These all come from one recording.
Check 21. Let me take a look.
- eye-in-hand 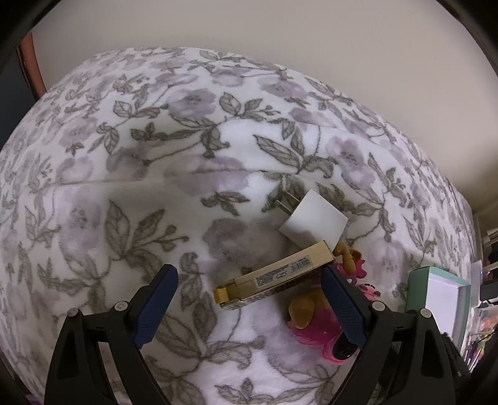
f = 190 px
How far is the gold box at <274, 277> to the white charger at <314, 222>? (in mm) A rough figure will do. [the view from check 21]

52

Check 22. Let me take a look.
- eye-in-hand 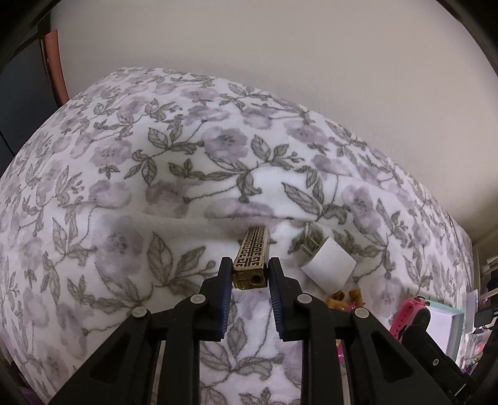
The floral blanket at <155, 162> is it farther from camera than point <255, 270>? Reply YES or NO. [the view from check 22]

YES

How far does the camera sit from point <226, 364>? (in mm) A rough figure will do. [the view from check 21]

109

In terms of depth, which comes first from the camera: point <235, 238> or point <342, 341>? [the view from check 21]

point <342, 341>

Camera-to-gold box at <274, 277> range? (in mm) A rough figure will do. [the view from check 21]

113

